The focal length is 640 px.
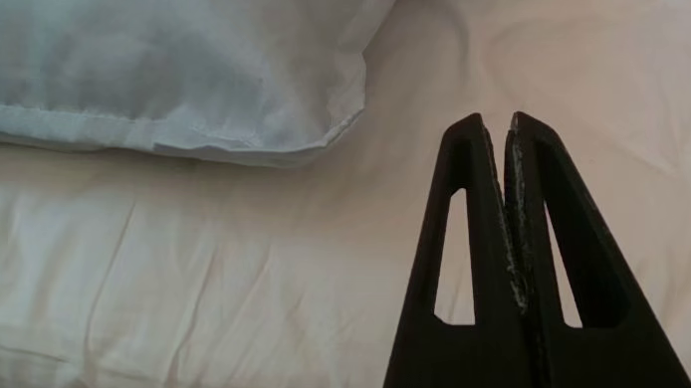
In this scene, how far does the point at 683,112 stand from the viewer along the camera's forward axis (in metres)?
0.375

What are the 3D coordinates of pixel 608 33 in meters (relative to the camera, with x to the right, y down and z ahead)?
(0.194, -0.119, 0.445)

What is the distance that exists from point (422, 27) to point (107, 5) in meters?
0.242

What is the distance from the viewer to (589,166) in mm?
355

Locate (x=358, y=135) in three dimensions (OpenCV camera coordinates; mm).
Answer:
(10, -36, 401)

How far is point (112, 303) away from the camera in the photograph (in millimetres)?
365

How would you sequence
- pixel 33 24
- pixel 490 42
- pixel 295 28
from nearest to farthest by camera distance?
pixel 295 28, pixel 33 24, pixel 490 42

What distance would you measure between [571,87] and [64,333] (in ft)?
1.076

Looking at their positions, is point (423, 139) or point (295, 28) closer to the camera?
point (295, 28)

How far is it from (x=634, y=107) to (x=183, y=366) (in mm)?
301

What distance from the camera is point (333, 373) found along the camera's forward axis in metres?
0.325

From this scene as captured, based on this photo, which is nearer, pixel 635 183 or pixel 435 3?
pixel 635 183

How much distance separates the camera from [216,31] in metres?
0.277

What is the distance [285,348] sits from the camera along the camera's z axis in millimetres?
334

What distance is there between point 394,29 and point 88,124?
0.238 meters

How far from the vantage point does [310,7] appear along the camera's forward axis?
0.963 feet

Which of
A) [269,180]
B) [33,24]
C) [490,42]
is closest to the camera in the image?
[33,24]

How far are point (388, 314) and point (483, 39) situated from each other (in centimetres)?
23.0

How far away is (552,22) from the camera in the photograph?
46.4 cm

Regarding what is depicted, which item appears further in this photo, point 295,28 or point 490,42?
point 490,42

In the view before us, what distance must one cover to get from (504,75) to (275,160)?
8.39 inches

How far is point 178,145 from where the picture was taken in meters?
0.297

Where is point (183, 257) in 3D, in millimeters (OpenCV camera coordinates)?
(-84, 33, 367)
